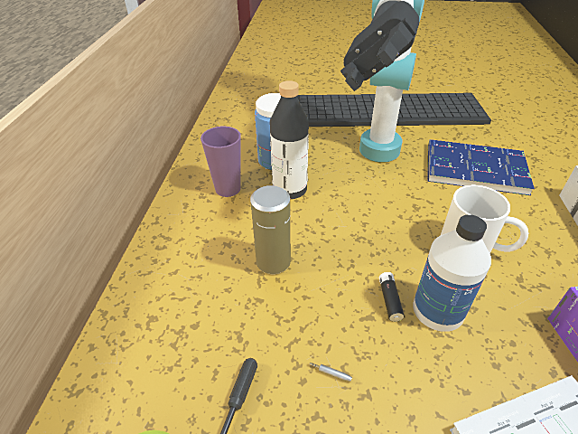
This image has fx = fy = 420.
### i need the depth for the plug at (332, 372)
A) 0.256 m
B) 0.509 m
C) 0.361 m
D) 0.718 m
B

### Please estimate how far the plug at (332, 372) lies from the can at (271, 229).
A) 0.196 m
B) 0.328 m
A

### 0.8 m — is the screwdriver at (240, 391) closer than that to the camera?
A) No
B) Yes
B

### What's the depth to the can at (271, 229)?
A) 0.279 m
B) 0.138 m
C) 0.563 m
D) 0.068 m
C

